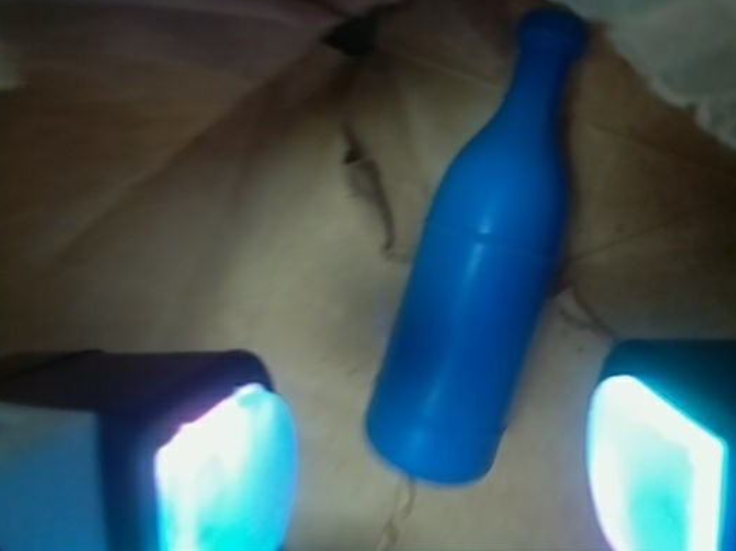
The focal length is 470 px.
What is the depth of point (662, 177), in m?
0.127
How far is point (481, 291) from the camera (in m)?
0.101
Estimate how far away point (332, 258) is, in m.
0.138
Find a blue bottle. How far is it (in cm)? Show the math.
Pixel: (491, 240)
Edges: (426, 225), (556, 265)
Apparent span = √((556 - 426)² + (265 - 225)²) = 136 px
Physical span ≈ 3.1 cm
Depth = focal length × physical span / apparent span = 470 × 3.1 / 136 = 10.7 cm
